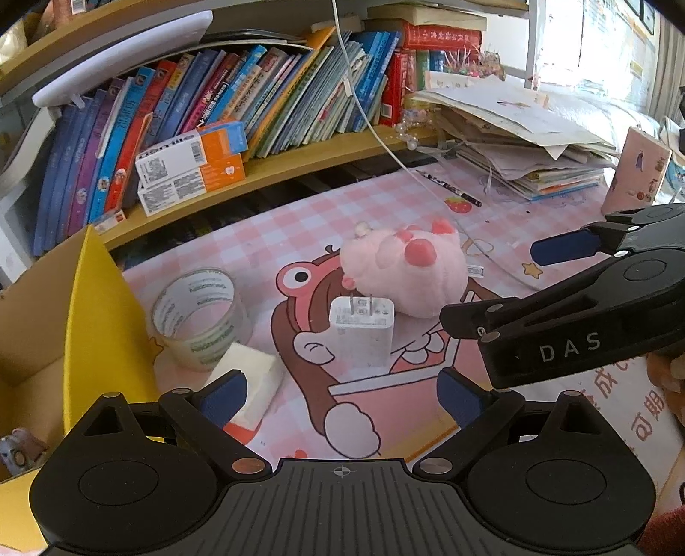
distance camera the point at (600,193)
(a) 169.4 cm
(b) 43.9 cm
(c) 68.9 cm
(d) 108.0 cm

(b) 43.9 cm

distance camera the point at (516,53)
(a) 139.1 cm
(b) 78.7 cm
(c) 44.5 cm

(c) 44.5 cm

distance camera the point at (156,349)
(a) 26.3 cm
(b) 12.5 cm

(a) 26.3 cm

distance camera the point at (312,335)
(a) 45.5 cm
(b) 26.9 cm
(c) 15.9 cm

(b) 26.9 cm

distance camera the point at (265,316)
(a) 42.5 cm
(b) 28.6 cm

(b) 28.6 cm

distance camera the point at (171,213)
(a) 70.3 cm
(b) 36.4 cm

(b) 36.4 cm

